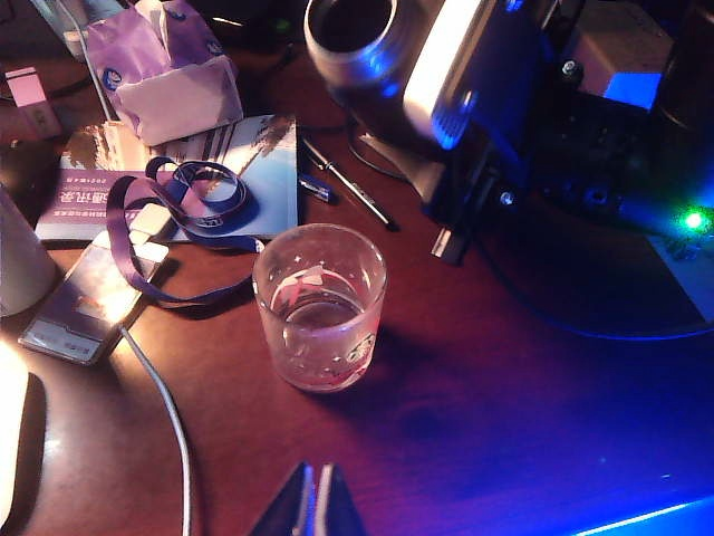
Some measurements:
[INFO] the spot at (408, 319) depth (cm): 38.6
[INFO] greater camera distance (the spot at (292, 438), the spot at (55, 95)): spot at (55, 95)
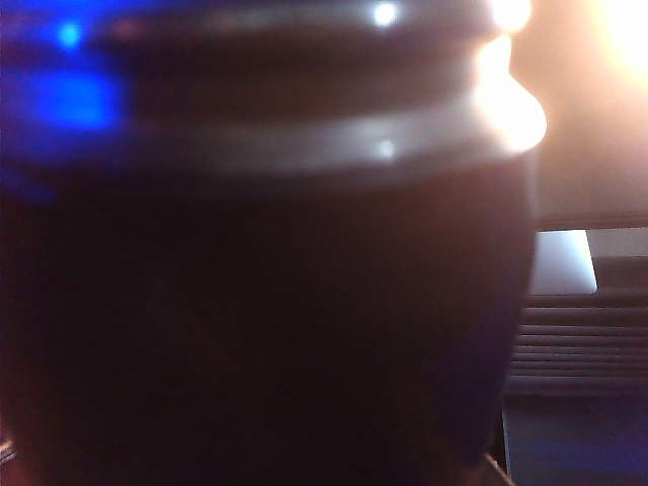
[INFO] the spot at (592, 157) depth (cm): 44.3
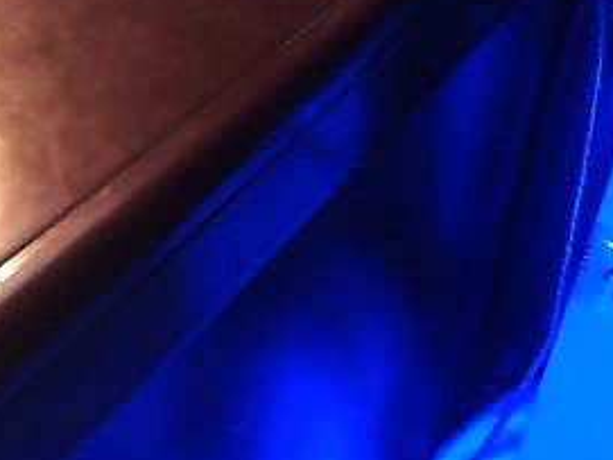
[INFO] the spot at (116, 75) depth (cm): 28.7
